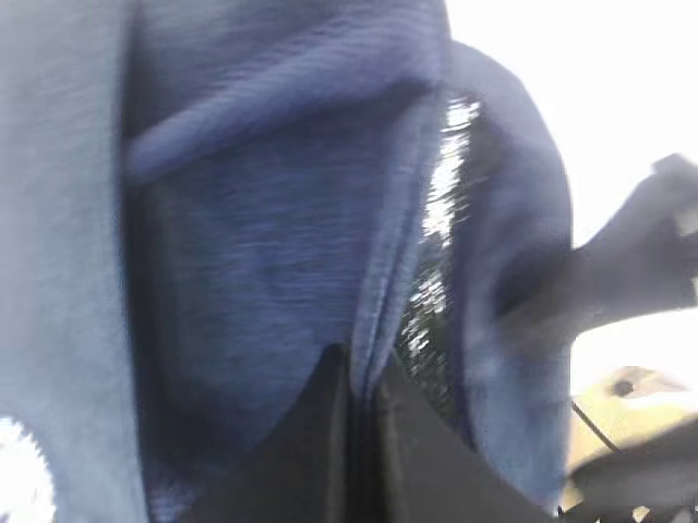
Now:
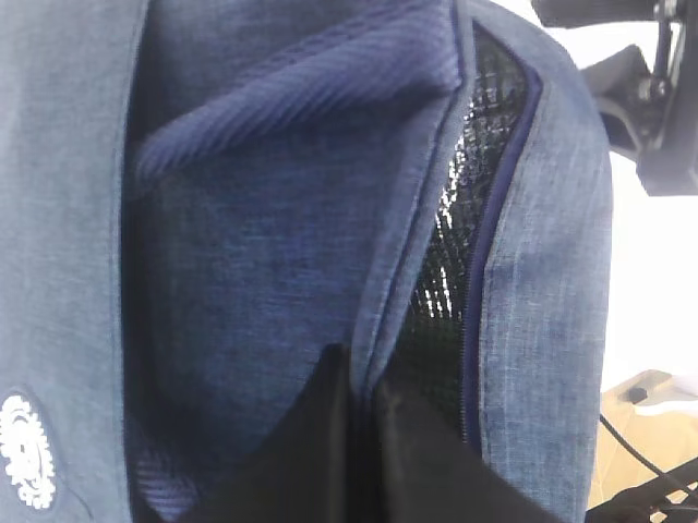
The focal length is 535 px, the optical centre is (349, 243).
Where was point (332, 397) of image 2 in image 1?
on the gripper
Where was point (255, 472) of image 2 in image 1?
on the gripper
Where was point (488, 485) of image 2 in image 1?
on the gripper
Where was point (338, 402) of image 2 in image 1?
on the gripper
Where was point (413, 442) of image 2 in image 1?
on the gripper
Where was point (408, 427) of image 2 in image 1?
on the gripper
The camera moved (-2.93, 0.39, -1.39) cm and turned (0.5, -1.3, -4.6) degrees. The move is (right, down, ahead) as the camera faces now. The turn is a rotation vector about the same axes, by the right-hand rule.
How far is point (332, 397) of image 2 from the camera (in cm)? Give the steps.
Same point in image 1: it moves with the camera, so can't triangulate
Estimated depth ≈ 9.2 cm
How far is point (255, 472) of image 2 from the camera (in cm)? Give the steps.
Same point in image 1: it moves with the camera, so can't triangulate
Estimated depth ≈ 7.1 cm
